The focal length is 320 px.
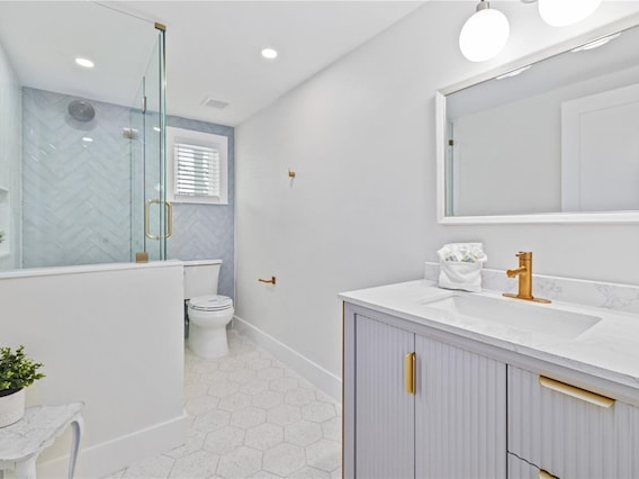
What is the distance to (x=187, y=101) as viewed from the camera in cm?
302

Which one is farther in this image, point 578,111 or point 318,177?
point 318,177

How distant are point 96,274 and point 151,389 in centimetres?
66

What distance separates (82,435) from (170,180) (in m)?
2.51

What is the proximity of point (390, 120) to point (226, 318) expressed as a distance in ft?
7.00

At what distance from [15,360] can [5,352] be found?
55 mm

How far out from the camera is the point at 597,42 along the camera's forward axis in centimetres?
109

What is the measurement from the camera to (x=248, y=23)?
187cm

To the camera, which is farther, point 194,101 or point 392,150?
point 194,101

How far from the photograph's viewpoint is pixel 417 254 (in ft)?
5.56

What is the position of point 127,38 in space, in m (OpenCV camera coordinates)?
(-1.16, -1.21, 1.97)

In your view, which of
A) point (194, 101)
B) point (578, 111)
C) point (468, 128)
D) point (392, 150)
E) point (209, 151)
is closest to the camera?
point (578, 111)

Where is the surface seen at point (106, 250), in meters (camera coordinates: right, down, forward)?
(-1.16, 0.06, 1.77)

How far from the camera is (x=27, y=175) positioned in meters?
1.82

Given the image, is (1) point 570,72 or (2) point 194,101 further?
(2) point 194,101

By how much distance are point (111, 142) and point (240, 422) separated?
184 cm

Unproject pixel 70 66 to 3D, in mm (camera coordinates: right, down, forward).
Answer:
(-1529, -1059, 2004)

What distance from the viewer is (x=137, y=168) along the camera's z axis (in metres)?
1.97

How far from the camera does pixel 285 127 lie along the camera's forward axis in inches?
111

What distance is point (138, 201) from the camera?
1.94 meters

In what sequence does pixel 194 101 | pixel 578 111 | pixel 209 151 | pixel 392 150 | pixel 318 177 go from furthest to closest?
pixel 209 151
pixel 194 101
pixel 318 177
pixel 392 150
pixel 578 111

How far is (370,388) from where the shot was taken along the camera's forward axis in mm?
1174

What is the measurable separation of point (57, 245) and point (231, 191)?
2.15 m
